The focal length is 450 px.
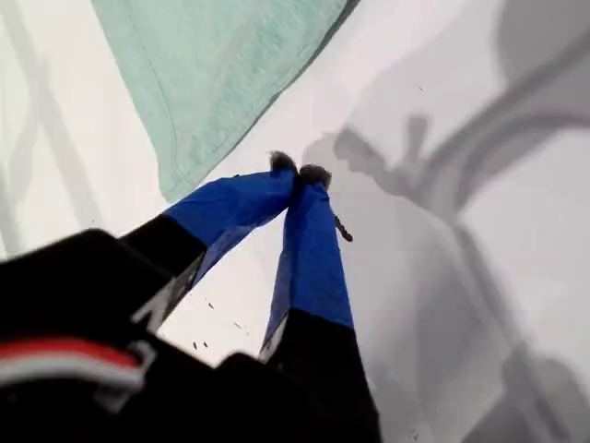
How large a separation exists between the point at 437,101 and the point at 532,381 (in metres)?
0.107

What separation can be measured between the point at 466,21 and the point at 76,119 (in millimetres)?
264

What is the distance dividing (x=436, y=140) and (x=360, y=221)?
46mm

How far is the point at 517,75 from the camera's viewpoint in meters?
0.151

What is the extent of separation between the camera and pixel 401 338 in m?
0.191

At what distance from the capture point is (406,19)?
0.170 metres

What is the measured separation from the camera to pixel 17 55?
354 millimetres

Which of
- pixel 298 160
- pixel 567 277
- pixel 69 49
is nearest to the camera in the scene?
pixel 567 277

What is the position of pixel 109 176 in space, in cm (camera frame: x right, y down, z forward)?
(-12.3, -3.0, 30.5)

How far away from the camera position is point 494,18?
0.152 m

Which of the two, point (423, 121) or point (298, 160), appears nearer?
point (423, 121)

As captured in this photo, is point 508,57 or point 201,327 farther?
point 201,327

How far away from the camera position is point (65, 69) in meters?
0.316

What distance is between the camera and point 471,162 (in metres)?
0.164

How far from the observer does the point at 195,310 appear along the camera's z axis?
10.66 inches

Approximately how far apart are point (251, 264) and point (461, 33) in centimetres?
14.3

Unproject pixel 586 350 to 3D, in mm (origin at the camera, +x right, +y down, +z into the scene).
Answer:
(98, 43, 151)

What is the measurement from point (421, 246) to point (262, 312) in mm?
96

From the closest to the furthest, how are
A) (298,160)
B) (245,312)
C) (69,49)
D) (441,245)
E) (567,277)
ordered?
(567,277), (441,245), (298,160), (245,312), (69,49)

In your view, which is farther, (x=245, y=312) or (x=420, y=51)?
(x=245, y=312)

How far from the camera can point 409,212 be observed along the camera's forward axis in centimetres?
18.0

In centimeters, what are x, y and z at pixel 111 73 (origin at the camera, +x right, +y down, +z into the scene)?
(-11.3, -9.3, 28.5)

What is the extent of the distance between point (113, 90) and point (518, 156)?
0.780 ft
